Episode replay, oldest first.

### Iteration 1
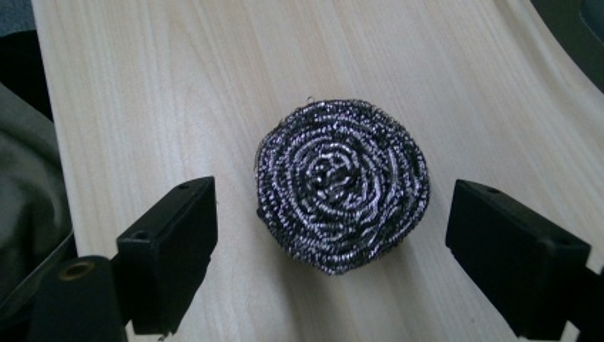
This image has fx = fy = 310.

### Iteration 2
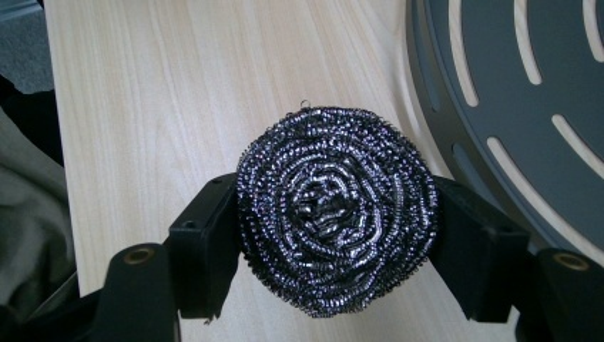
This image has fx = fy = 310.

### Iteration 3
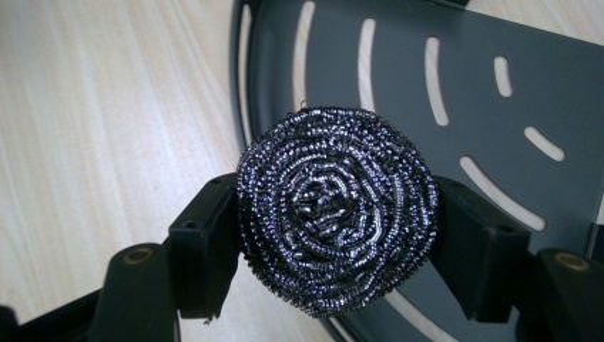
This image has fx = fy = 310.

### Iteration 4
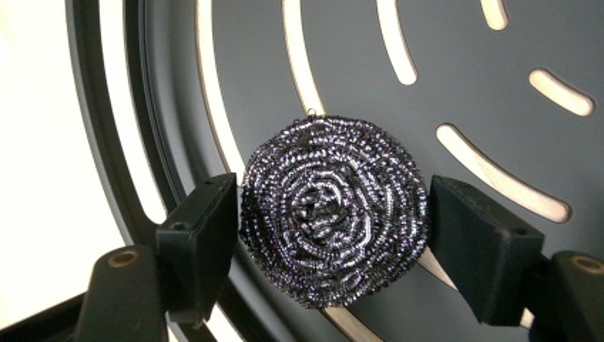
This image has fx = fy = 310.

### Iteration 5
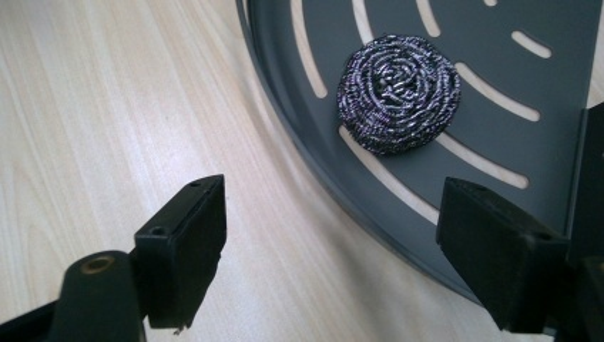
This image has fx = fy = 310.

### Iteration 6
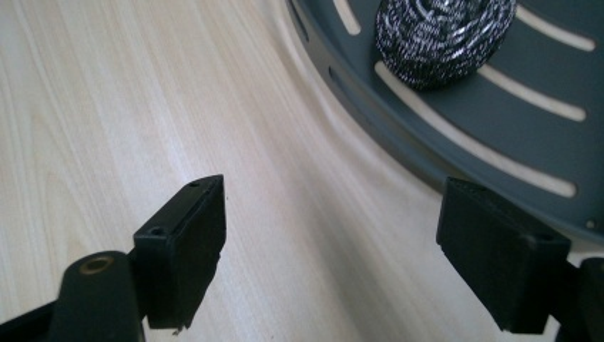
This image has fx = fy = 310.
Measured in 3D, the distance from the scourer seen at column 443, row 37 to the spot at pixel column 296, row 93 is 7.8 cm.
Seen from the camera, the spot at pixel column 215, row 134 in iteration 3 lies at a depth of 19.1 cm.
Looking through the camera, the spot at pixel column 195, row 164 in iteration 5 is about 18.9 cm away.
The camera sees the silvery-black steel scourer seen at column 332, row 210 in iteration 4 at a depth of 7.9 cm.
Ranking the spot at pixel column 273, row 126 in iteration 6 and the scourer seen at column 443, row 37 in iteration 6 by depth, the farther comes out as the spot at pixel column 273, row 126 in iteration 6.
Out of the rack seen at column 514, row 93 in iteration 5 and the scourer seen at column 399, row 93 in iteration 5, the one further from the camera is the rack.
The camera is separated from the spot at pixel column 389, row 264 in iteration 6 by 15.2 cm.
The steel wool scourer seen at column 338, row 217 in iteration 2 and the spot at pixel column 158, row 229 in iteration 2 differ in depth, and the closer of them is the steel wool scourer seen at column 338, row 217 in iteration 2.
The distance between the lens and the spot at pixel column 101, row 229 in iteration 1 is 13.8 cm.
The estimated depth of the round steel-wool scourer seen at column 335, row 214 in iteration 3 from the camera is 7.3 cm.
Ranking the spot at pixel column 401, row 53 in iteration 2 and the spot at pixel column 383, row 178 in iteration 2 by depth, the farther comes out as the spot at pixel column 401, row 53 in iteration 2.
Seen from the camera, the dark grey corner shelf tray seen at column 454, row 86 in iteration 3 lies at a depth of 18.3 cm.
